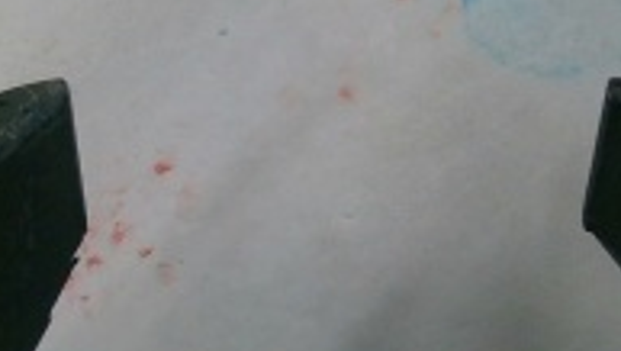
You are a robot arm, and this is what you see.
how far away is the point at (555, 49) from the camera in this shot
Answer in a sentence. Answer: It's roughly 14.4 cm from the lens.
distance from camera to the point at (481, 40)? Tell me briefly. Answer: Close to 15.0 cm.
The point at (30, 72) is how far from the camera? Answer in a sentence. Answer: Its depth is about 19.3 cm.
